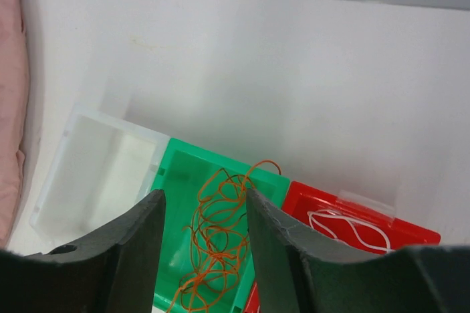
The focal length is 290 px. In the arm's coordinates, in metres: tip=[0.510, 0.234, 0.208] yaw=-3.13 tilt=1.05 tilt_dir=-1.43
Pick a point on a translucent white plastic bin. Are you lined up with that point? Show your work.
Translucent white plastic bin: pixel (111, 150)
Where the gripper would land if lowered straight down: (243, 200)
Error right in the picture ≈ -0.174 m
Error up in the picture ≈ 0.066 m
Picture right, in the arm's axes = (cos(yaw), sin(yaw)) = (cos(-3.13), sin(-3.13)) = (-1.000, -0.012)
Picture up, in the arm's axes = (-sin(yaw), cos(yaw)) = (0.012, -1.000)
Move = error right × picture right + error up × picture up = -0.174 × (-1.000, -0.012) + 0.066 × (0.012, -1.000) = (0.175, -0.064) m
New position = tip + move = (0.510, 0.234) + (0.175, -0.064) = (0.685, 0.170) m
Length of the move = √(0.175² + (-0.064)²) = 0.186 m
Lined up (within 0.02 m)? 0.186 ≥ 0.02, so no
